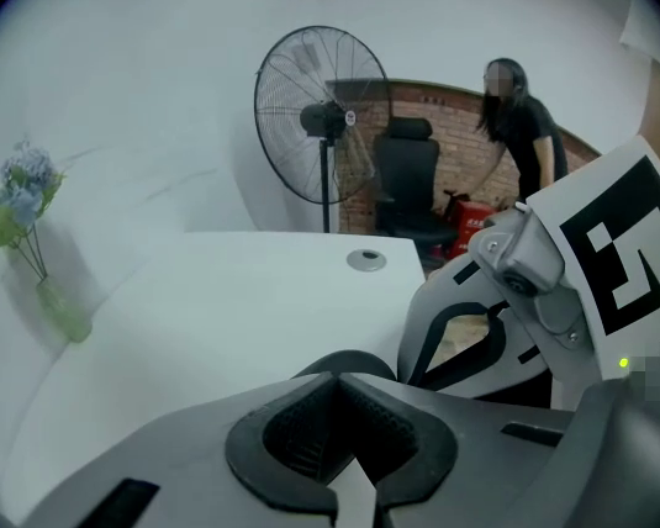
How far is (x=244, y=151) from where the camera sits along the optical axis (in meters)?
0.676

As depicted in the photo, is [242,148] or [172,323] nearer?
[172,323]

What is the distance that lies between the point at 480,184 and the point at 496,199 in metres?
0.235

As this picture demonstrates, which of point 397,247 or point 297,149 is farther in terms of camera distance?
point 297,149

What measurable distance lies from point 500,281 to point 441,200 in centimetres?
184.5

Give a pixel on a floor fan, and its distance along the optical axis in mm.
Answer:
(321,115), 680 mm

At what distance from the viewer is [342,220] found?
1.813 metres

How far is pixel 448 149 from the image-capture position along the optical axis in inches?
51.32

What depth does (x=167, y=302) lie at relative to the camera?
237mm

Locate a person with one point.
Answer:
[527, 115]

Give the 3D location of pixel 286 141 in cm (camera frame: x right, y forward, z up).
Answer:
(-16.6, 65.6, 48.0)

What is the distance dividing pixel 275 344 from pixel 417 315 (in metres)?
0.147

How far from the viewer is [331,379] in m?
0.095

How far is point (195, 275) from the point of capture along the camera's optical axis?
292 millimetres

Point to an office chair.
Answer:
(410,190)

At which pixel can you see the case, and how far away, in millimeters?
(348,363), 126 millimeters

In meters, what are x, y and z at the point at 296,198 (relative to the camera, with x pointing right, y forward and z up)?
(-0.224, 1.231, 0.449)

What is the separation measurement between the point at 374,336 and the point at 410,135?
1307 mm

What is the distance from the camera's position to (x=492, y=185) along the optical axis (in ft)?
4.409

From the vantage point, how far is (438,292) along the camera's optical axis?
10.8 centimetres

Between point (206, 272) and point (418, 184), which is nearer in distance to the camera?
point (206, 272)
